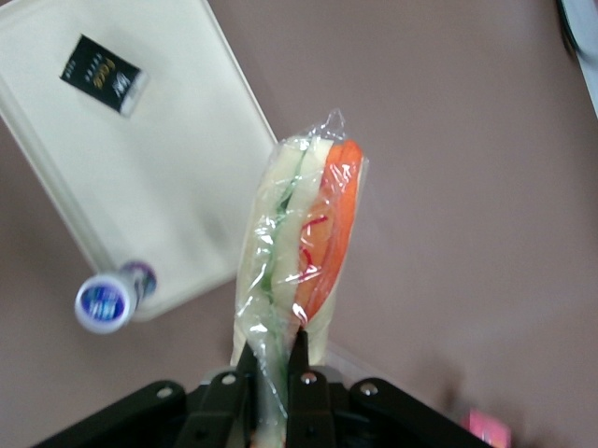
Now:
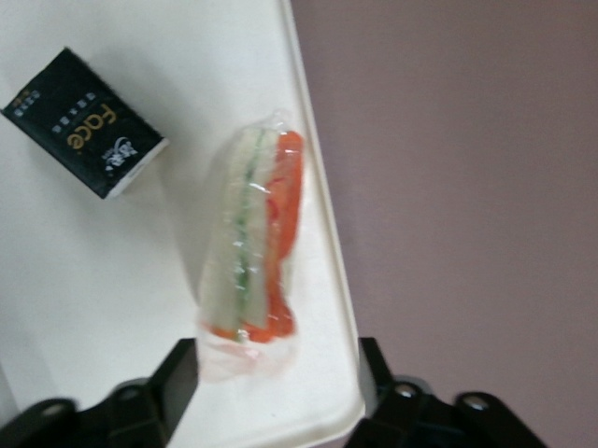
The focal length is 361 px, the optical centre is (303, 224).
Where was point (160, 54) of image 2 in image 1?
[132, 26]
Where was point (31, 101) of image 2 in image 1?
[72, 67]
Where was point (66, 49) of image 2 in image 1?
[83, 35]
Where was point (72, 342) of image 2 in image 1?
[125, 208]
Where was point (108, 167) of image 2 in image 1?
[117, 92]
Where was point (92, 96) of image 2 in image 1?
[100, 55]
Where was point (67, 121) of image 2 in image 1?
[91, 72]
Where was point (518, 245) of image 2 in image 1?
[399, 90]
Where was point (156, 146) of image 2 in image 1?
[139, 75]
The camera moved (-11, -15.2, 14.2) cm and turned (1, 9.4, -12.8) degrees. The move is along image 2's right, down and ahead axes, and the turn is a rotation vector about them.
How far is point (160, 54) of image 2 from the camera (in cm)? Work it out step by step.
Same point in image 1: (132, 26)
Lens distortion: small
Corrected for the turn = (132, 26) rotated by (-1, -9.4, 12.8) degrees = (109, -25)
Parallax in y = -25 - 54 = -79 px
Pixels from centre = -25 - 224 = -249 px
Depth = (focal length × move down - pixels from centre × move ahead) / parallax = (361 × (-15.2) - (-249) × 14.2) / (-79) = (-5487.2 - (-3535.8)) / (-79) = -1951.4 / (-79) = 24.7 cm
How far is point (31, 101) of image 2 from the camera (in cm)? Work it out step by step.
Same point in image 1: (72, 67)
Lens distortion: small
Corrected for the turn = (72, 67) rotated by (-1, -9.4, 12.8) degrees = (28, -4)
Parallax in y = -4 - 101 = -105 px
Pixels from centre = -4 - 224 = -228 px
Depth = (focal length × move down - pixels from centre × move ahead) / parallax = (361 × (-15.2) - (-228) × 14.2) / (-105) = (-5487.2 - (-3237.6)) / (-105) = -2249.6 / (-105) = 21.4 cm
